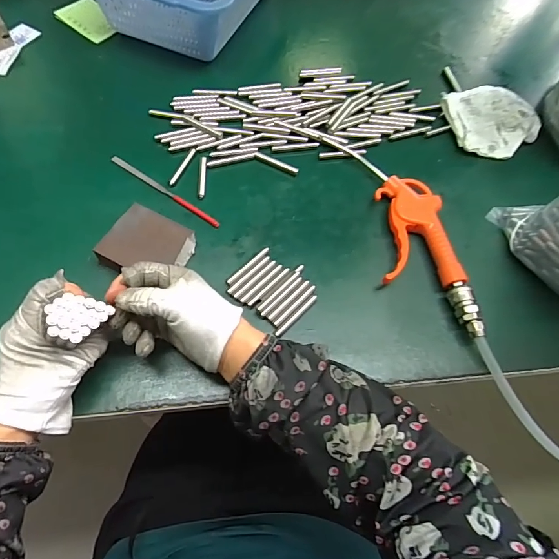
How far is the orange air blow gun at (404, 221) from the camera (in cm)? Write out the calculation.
Edges: (320, 133), (483, 336)
True size ≈ 27.9 cm
Apparent size = √((483 - 320)² + (336 - 133)²) = 260 px
Focal length ≈ 380 px
Distance = focal length × true size / apparent size = 380 × 27.9 / 260 = 40.8 cm
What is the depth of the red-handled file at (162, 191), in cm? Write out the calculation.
Edges: (111, 157), (219, 226)
True size ≈ 14.6 cm
Apparent size = √((219 - 111)² + (226 - 157)²) = 128 px
Distance = focal length × true size / apparent size = 380 × 14.6 / 128 = 43.3 cm
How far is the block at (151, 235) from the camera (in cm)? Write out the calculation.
Edges: (95, 246), (195, 245)
True size ≈ 10.2 cm
Apparent size = √((195 - 95)² + (246 - 245)²) = 100 px
Distance = focal length × true size / apparent size = 380 × 10.2 / 100 = 38.8 cm
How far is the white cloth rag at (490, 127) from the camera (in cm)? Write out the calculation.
Edges: (447, 121), (540, 121)
True size ≈ 12.0 cm
Apparent size = 540 - 447 = 93 px
Distance = focal length × true size / apparent size = 380 × 12.0 / 93 = 49.0 cm
